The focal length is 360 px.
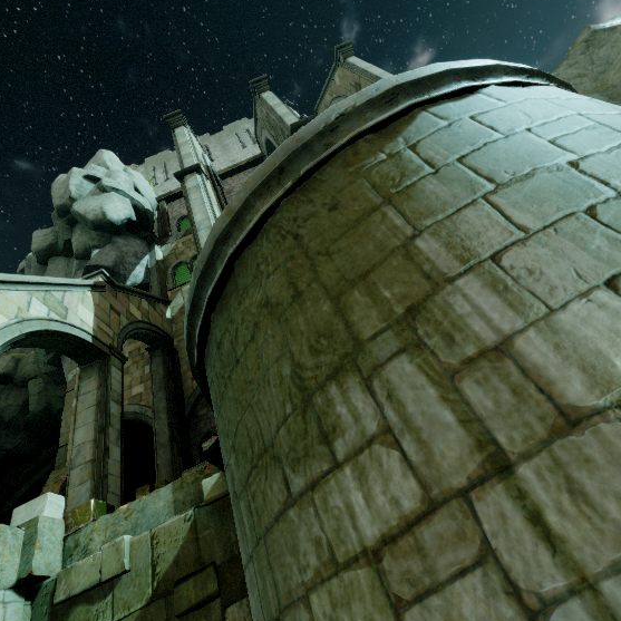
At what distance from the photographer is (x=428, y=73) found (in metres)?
2.85

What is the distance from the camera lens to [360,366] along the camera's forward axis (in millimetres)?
1848

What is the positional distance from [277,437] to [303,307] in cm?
81

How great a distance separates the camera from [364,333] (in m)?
1.89

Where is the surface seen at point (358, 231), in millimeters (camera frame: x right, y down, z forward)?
(306, -505, 2251)

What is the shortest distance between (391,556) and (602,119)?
2823mm

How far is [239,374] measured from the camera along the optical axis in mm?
2728

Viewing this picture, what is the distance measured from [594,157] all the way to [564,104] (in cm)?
86

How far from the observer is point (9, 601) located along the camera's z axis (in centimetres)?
492

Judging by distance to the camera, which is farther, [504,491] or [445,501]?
[445,501]

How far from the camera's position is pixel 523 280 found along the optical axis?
1.60m

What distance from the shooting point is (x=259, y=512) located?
2233 mm

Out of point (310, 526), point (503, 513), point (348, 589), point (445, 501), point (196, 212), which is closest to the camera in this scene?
point (503, 513)

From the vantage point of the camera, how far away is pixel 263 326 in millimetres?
2535

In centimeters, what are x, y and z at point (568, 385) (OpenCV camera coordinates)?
(95, 27, 130)

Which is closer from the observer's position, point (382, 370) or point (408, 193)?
point (382, 370)

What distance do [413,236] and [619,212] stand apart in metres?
0.94

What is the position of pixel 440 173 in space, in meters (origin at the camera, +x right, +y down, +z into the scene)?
(0.81, -0.86, 2.19)

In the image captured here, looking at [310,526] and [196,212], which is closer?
[310,526]

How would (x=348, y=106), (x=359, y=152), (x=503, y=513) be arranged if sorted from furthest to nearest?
(x=348, y=106), (x=359, y=152), (x=503, y=513)

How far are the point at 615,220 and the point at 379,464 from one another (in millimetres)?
1552

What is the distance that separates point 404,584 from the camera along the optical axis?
1.39 meters

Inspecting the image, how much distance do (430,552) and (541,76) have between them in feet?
12.8
